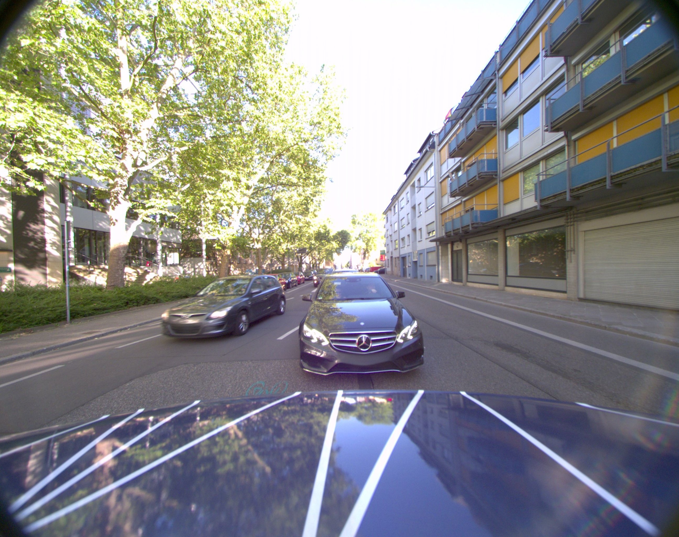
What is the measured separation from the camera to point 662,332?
5.45 metres

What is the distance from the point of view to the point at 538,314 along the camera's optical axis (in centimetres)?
790

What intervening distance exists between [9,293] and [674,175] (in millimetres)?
17924

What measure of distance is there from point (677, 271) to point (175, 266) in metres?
38.6

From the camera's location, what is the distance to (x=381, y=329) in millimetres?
3242

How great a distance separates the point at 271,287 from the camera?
8.14 meters

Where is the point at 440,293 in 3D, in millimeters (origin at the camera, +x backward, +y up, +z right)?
(-15678, -1433, 6552)

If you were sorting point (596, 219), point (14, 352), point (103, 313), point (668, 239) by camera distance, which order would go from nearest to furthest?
point (14, 352) → point (668, 239) → point (596, 219) → point (103, 313)

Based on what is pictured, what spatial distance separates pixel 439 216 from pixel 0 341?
23.9m

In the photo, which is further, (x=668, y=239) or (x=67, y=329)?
(x=67, y=329)

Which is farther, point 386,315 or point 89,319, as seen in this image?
point 89,319

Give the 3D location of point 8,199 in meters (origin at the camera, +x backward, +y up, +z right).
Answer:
(-11.97, 3.61, -16.68)

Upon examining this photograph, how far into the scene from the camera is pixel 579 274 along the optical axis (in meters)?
8.81

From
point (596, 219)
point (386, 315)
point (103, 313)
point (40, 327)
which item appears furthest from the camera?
point (103, 313)

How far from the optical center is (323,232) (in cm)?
4225

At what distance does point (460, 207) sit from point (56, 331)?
21.2m

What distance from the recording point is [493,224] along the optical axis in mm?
12076

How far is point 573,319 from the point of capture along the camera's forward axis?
6.93 metres

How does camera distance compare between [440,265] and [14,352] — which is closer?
[14,352]

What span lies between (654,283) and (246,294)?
38.3 feet

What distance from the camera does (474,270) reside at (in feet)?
55.1

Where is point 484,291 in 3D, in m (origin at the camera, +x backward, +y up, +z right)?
(-14.26, -1.19, 8.58)

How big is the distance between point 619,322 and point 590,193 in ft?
12.1
